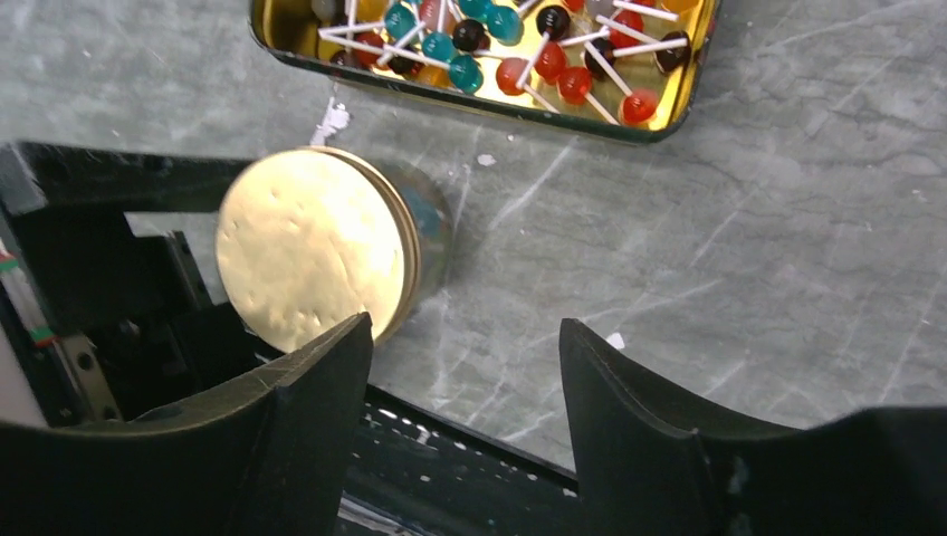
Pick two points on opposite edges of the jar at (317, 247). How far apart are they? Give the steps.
Real size ≈ 10.3 cm
Edge pixels: (217, 257), (451, 234)
Size in the image = √((451 - 217)² + (257 - 234)²) = 235 px
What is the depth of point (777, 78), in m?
0.200
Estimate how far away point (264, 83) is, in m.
0.248
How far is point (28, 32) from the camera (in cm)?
27.2
